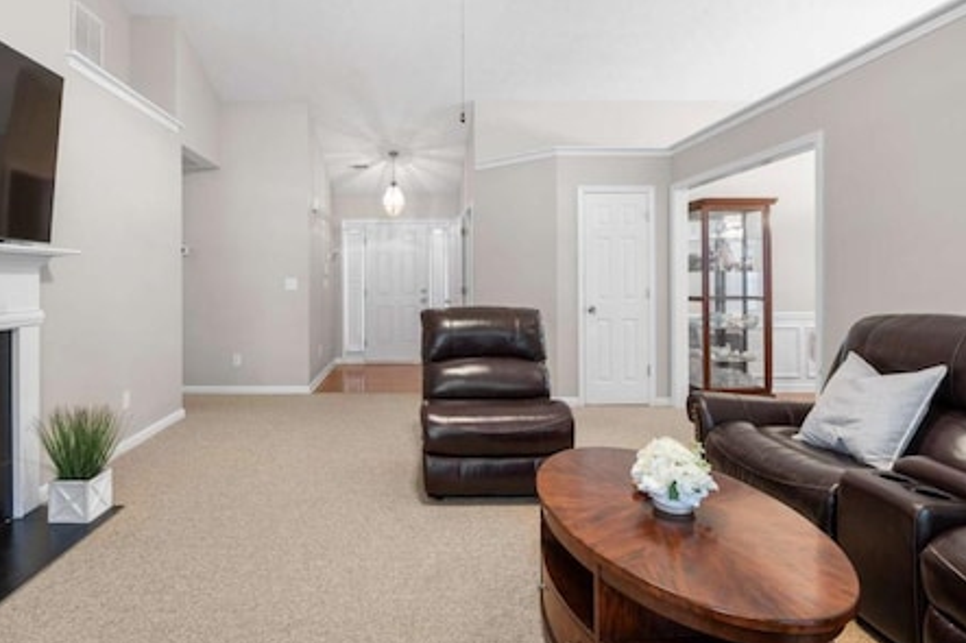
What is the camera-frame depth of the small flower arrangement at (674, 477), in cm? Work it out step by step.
Opposite edges: (630, 473), (713, 473)
Actual span across the line of sight ≈ 24.0 cm
Apparent span = 713 − 630 = 83 px
Focal length ≈ 560 px
Distance = focal length × actual span / apparent span = 560 × 24.0 / 83 = 161.9 cm
